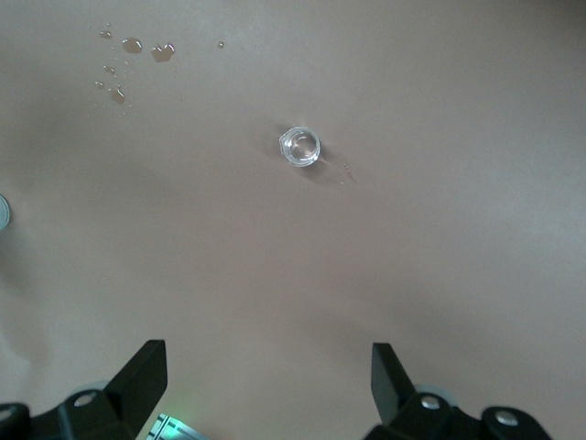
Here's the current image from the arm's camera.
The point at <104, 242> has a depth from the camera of 0.560 m.
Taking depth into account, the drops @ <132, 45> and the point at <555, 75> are 0.561 m apart.
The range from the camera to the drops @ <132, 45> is 0.493 m.
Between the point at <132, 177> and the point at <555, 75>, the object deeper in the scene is the point at <132, 177>.
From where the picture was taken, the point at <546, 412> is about 0.531 m away.
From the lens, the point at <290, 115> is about 0.488 m away.
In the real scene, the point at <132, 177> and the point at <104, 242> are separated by 0.118 m, point to point.
